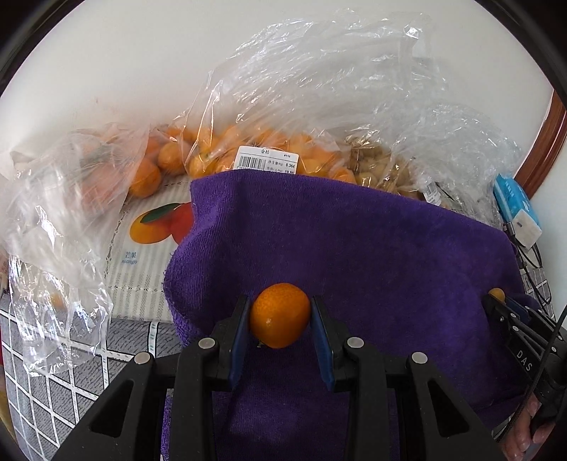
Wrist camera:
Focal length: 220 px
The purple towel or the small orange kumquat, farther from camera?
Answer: the purple towel
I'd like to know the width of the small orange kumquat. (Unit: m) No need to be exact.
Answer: approx. 0.03 metres
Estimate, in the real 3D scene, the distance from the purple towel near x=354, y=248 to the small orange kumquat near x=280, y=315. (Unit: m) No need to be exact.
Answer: approx. 0.09 metres
